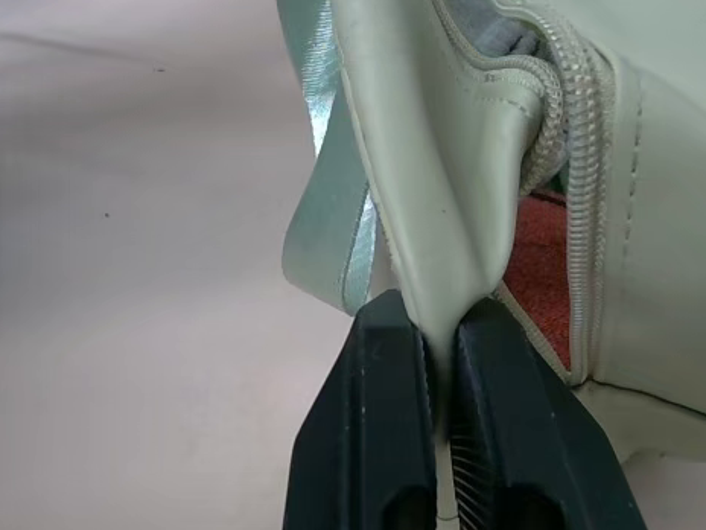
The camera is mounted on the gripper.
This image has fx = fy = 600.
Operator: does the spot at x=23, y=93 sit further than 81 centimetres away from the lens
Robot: No
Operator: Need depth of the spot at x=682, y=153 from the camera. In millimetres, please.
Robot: 86 millimetres
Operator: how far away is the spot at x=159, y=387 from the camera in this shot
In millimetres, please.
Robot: 224 millimetres
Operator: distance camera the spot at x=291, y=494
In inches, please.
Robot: 2.4 inches
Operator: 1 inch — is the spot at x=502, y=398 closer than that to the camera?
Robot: No
